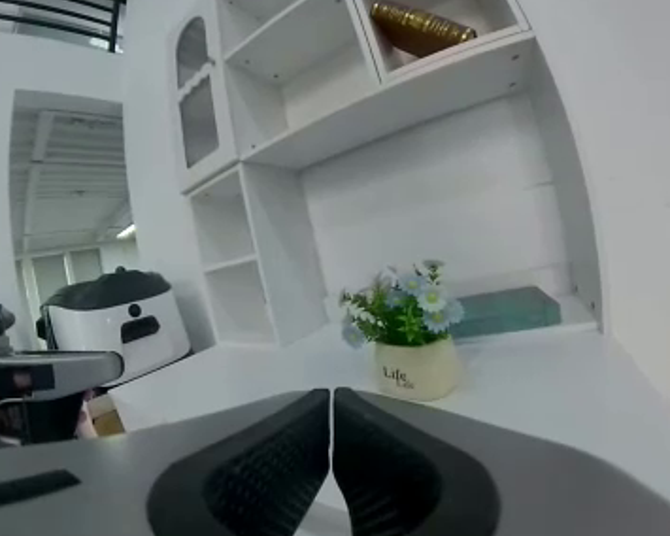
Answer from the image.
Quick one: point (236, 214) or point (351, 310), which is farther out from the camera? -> point (236, 214)
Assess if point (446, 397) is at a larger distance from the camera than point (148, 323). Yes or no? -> no
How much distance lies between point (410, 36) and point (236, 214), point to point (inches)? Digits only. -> 30.4
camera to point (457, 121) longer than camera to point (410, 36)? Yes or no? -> yes
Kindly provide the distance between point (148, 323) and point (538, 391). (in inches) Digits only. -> 48.5
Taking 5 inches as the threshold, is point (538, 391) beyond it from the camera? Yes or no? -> yes
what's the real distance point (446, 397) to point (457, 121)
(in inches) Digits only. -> 24.4
